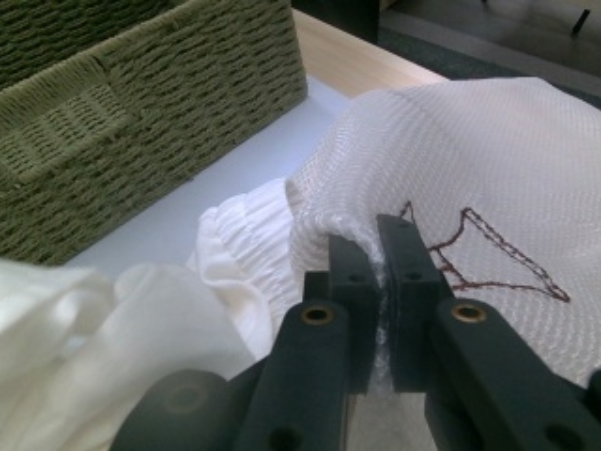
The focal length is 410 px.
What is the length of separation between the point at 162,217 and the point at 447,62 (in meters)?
1.445

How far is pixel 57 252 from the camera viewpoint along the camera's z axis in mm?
310

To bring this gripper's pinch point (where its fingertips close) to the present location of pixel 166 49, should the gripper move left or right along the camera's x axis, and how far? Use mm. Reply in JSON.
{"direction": "left", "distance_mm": 107}

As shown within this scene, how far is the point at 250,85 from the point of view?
33.5 cm

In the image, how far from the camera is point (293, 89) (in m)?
0.366

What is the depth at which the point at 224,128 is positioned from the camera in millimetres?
342

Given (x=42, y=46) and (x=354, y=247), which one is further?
(x=42, y=46)

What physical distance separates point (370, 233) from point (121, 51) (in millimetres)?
238

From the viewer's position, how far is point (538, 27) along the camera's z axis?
1501 millimetres

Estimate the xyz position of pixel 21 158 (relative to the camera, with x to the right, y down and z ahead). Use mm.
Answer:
(-171, -41, 265)

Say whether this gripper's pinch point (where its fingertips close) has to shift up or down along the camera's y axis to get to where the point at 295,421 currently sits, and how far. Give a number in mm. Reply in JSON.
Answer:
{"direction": "down", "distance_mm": 17}

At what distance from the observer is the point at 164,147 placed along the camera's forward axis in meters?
0.319

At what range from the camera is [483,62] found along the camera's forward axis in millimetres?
1433

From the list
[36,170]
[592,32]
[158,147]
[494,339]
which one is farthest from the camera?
[592,32]

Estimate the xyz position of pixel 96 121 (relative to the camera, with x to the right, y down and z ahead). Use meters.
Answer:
(-0.134, -0.069, 0.280)

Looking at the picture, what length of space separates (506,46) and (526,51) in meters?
0.079

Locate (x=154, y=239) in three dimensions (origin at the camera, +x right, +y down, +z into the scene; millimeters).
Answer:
(-109, 11, 318)

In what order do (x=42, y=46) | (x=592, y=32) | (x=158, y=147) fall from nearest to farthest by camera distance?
(x=158, y=147)
(x=42, y=46)
(x=592, y=32)

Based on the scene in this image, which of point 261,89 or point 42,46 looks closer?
point 261,89

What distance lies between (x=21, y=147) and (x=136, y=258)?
0.100 meters

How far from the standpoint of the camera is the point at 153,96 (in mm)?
293

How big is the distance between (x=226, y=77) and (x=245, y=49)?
0.026 meters

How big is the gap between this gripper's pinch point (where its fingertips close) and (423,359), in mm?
39

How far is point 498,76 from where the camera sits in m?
1.379

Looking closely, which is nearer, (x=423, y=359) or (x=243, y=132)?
(x=423, y=359)

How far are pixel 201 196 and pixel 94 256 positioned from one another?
9.0 centimetres

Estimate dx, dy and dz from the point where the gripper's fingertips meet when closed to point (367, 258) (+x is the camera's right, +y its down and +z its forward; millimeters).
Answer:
(-3, 1, -20)
